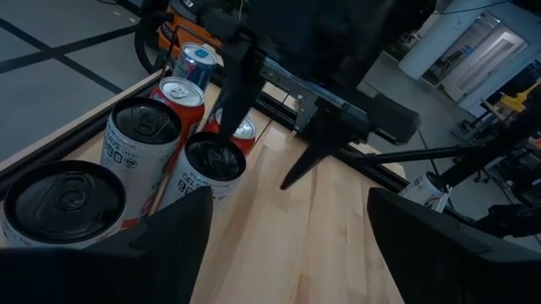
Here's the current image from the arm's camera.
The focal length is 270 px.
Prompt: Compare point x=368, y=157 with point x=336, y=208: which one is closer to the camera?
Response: Point x=336, y=208

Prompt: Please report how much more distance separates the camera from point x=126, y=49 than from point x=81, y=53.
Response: 28.6 cm

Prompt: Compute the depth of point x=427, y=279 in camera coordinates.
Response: 7.5 cm

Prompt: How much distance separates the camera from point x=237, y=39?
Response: 21.6 cm

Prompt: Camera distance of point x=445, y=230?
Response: 7.1 cm

